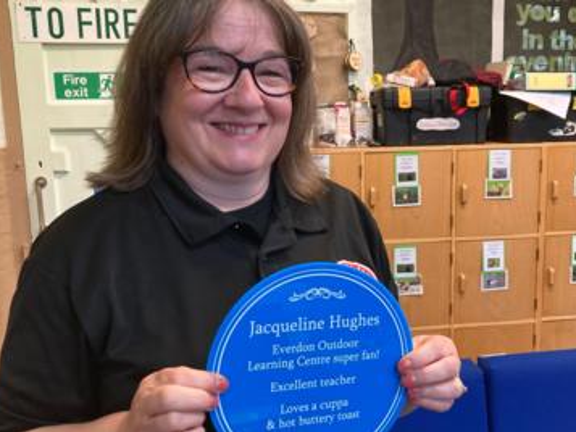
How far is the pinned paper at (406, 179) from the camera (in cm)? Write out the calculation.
Edges: (406, 153), (406, 206)
True span: about 26.6 cm
Span in the image = 206 - 153 = 53 px
Focal length: about 630 px
Distance = focal length * true span / span in the image = 630 * 26.6 / 53 = 316.2 cm
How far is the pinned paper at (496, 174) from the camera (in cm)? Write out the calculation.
Edges: (498, 149), (498, 199)
True span: about 25.2 cm
Span in the image = 199 - 149 = 50 px
Distance = focal length * true span / span in the image = 630 * 25.2 / 50 = 317.5 cm
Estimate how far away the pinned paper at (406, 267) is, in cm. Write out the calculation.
Edges: (402, 245), (411, 295)
True span: about 26.0 cm
Span in the image = sqrt((411 - 402)^2 + (295 - 245)^2) = 51 px
Distance = focal length * true span / span in the image = 630 * 26.0 / 51 = 321.2 cm
